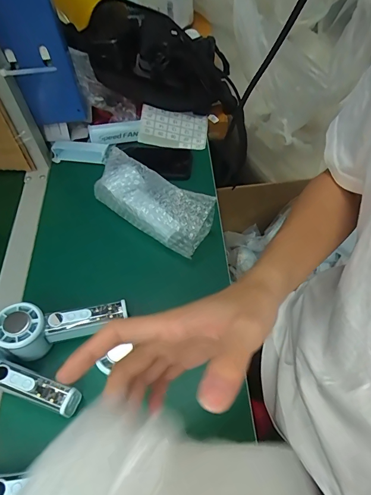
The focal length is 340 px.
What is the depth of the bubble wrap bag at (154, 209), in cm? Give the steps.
Edges: (100, 177), (208, 233)
True span ≈ 18.7 cm
Apparent span = √((208 − 100)² + (233 − 177)²) = 122 px
Distance = focal length × true span ÷ apparent span = 340 × 18.7 ÷ 122 = 52.1 cm
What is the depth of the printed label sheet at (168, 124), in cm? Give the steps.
Edges: (140, 123), (207, 135)
True span ≈ 13.1 cm
Apparent span = √((207 − 140)² + (135 − 123)²) = 68 px
Distance = focal length × true span ÷ apparent span = 340 × 13.1 ÷ 68 = 65.5 cm
